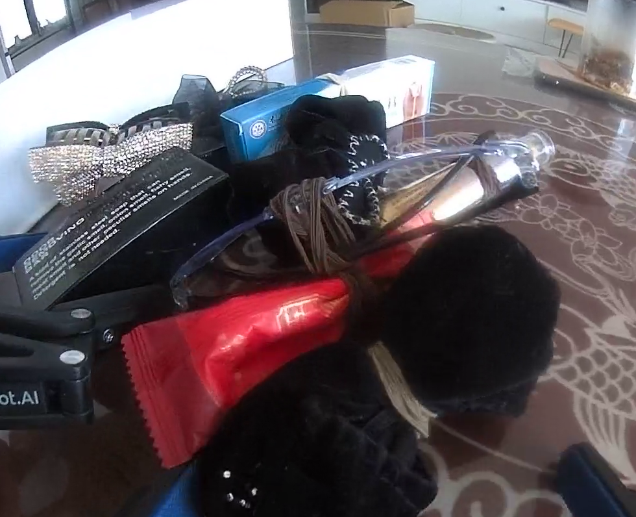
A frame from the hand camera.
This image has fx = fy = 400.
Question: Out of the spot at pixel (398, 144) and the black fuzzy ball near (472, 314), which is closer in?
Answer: black fuzzy ball near (472, 314)

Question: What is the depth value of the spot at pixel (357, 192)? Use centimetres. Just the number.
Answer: 14.6

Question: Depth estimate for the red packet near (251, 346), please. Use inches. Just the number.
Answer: 4.1

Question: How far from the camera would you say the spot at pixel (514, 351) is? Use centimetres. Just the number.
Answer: 8.4

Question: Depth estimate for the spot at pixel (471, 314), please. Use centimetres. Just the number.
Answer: 8.8

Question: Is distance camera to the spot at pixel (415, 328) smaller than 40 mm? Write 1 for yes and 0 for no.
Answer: 0

